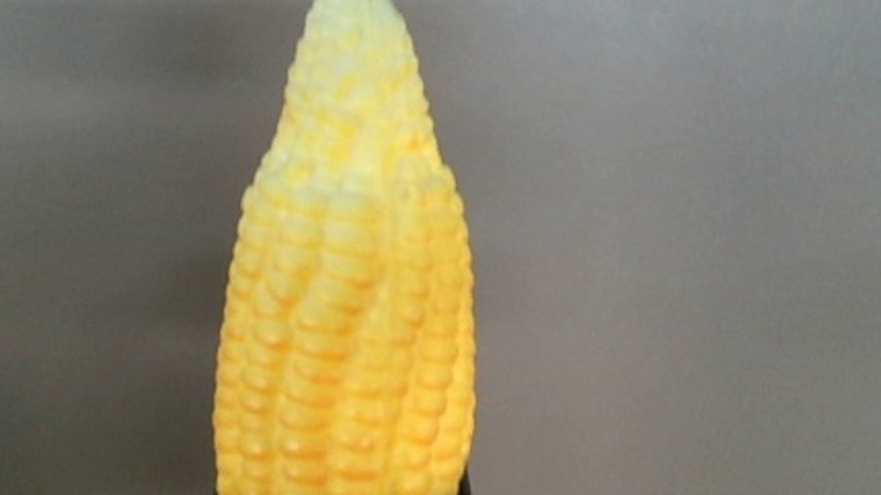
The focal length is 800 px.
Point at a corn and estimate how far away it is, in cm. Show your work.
Position in the image: (341, 417)
Opposite edges: (222, 336), (473, 336)
Span in pixels = 473 - 222 = 251 px
Physical span ≈ 4.0 cm
Depth = focal length · physical span / span in pixels = 800 · 4.0 / 251 = 12.7 cm
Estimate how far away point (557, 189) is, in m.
0.287
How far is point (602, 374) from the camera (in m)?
0.306
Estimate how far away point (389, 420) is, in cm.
11.7
